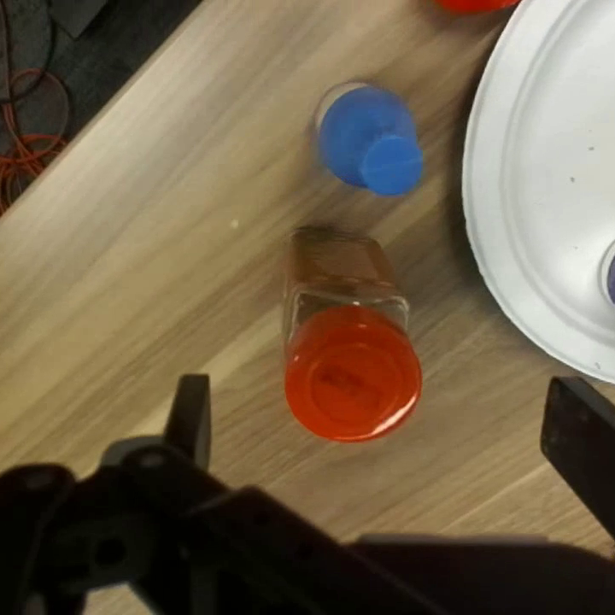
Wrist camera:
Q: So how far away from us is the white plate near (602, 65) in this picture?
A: 25.8 cm
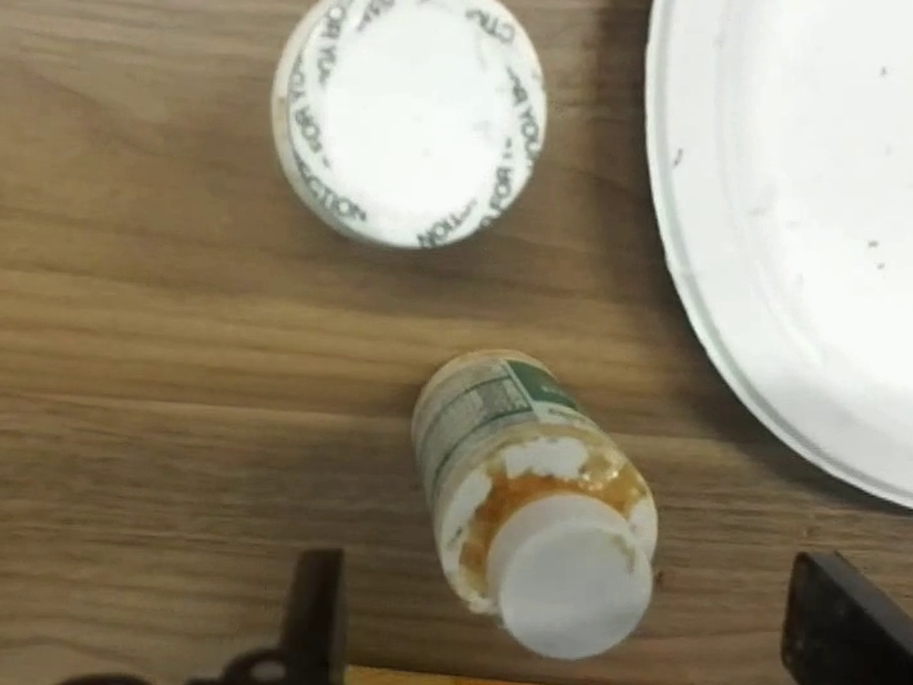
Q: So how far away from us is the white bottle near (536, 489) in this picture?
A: 16.4 cm
